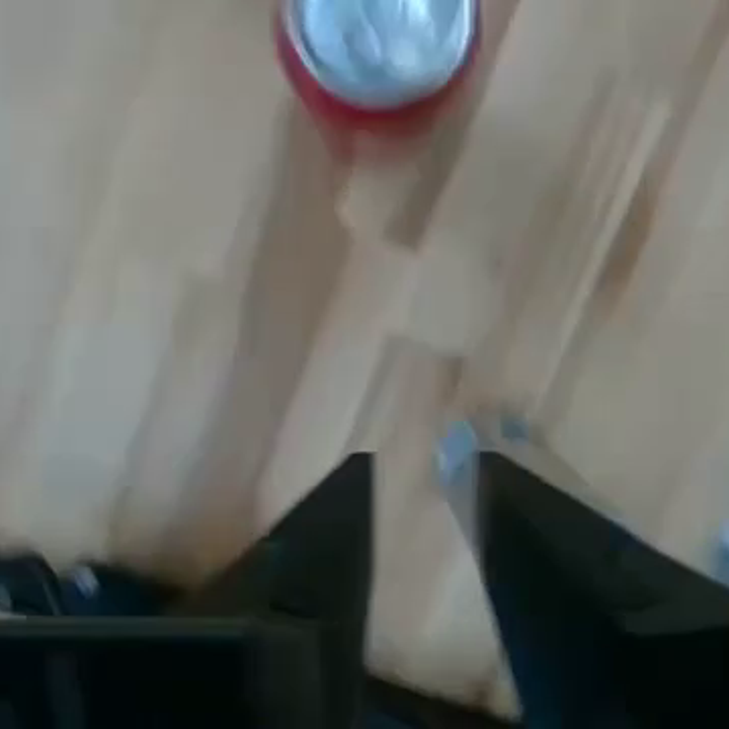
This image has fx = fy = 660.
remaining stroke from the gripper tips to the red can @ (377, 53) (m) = 0.112
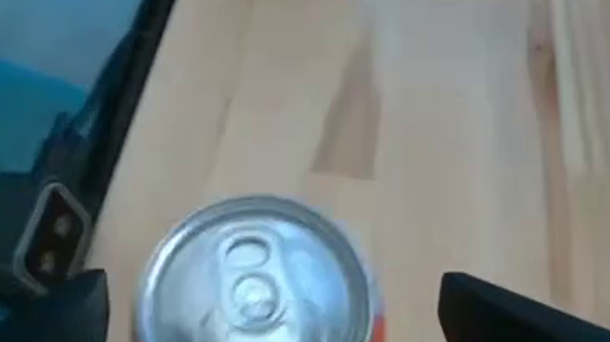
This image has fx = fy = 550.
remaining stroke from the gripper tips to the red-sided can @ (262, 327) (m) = 0.011
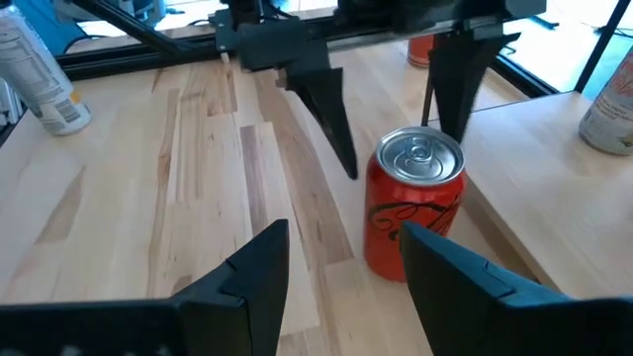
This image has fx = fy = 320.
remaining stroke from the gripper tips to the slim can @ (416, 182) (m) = 0.085
